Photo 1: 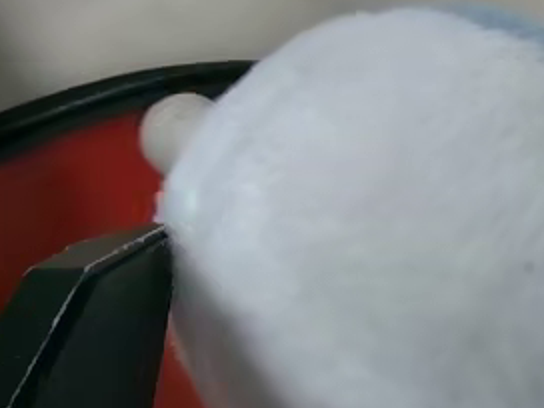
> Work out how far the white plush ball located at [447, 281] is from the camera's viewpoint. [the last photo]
0.078 m, roughly.
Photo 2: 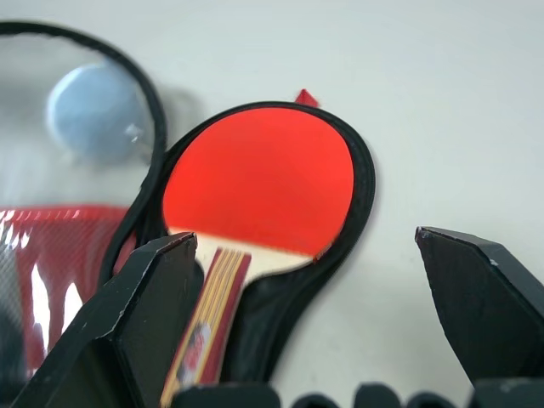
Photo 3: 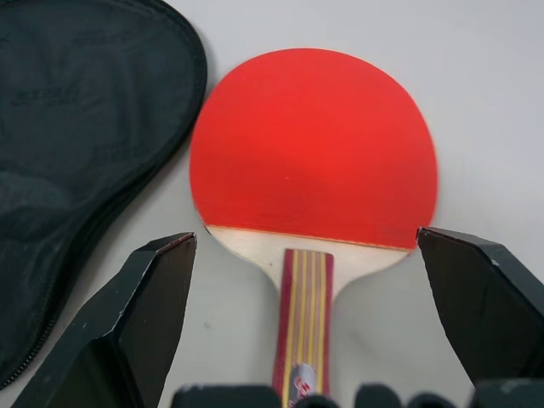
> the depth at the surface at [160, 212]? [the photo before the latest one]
I'd estimate 0.256 m.
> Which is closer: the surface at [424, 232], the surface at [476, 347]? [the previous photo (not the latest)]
The surface at [476, 347] is the nearer one.
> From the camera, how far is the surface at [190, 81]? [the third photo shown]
The camera is 0.222 m from the surface at [190, 81].
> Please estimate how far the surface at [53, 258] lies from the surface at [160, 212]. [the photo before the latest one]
They're about 0.085 m apart.
